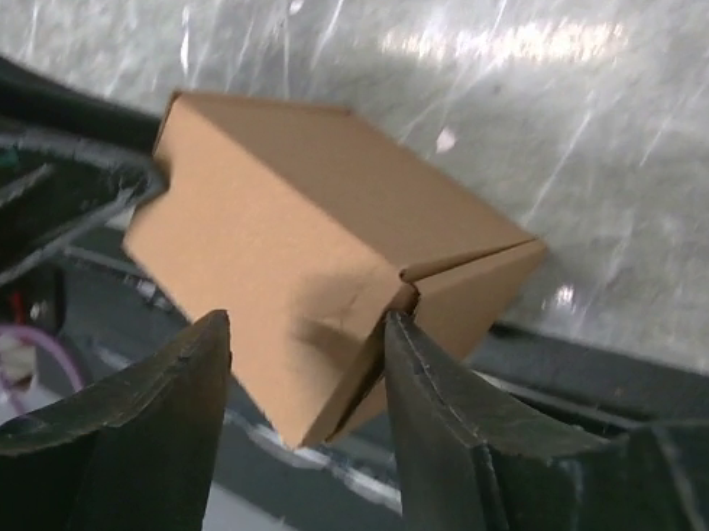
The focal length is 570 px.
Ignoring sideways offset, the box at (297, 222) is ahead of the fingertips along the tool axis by 2.8 cm.
